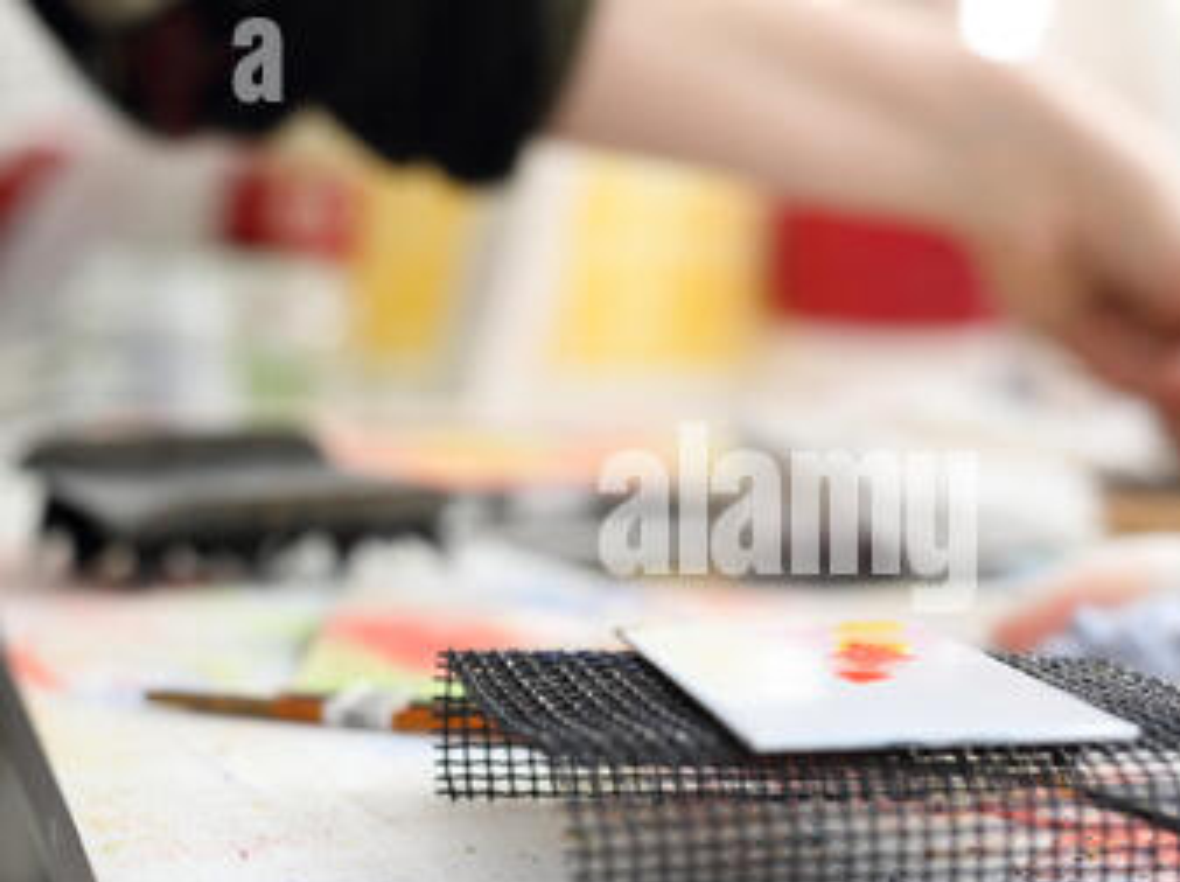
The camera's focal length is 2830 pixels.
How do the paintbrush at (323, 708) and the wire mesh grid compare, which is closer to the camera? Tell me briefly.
The wire mesh grid, by the look of it.

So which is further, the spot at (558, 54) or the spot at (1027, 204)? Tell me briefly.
It would be the spot at (1027, 204).

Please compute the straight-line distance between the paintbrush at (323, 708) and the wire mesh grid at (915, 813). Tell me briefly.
Looks like 17.4 centimeters.

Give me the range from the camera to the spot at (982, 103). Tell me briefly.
Depth: 98.6 centimeters.

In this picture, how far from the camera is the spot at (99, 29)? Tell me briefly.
Somewhere near 88.7 centimeters.

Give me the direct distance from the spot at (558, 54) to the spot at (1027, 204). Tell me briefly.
Looks like 21.3 centimeters.

